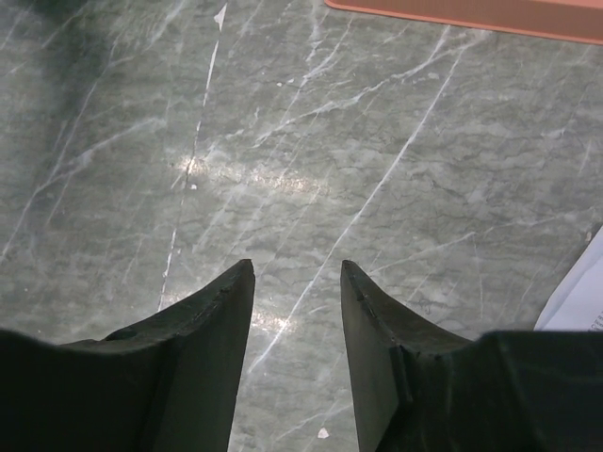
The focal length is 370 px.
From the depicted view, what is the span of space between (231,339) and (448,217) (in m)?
0.238

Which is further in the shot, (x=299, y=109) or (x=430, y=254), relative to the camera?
(x=299, y=109)

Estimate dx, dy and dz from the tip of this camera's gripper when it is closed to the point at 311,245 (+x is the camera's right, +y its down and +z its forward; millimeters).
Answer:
(7, 0, 169)

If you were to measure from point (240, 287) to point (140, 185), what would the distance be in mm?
276

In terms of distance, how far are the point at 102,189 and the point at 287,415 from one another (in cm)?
27.3

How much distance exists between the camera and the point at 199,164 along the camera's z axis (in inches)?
13.43

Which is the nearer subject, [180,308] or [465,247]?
[180,308]

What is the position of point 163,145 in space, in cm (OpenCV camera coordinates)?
(-13.7, -7.4, 34.9)

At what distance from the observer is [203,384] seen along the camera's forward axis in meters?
0.082

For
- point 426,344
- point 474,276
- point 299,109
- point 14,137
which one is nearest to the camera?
point 426,344

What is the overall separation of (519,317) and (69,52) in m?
0.486

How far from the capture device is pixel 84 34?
371 mm

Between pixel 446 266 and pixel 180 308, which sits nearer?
pixel 180 308

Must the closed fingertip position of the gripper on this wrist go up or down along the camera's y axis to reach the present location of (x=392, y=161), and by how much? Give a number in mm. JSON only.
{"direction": "up", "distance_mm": 71}

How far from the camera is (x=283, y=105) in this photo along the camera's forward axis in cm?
32.9

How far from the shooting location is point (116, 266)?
0.352 meters

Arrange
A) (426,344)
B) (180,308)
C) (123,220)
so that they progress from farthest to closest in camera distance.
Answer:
(123,220) > (180,308) > (426,344)

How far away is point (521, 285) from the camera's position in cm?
28.7

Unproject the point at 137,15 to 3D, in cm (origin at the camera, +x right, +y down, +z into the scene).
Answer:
(-16.9, -20.6, 36.1)

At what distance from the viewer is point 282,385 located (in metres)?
0.318

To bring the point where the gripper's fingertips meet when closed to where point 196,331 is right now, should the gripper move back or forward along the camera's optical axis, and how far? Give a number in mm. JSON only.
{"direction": "back", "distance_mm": 71}

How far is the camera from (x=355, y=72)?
31.9cm

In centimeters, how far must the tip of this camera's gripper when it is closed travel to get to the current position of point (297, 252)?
17.1

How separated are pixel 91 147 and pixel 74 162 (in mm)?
24

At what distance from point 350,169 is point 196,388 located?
0.850 ft

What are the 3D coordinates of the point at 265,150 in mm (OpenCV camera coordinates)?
(-39, -66, 330)

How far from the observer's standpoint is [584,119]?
0.284m
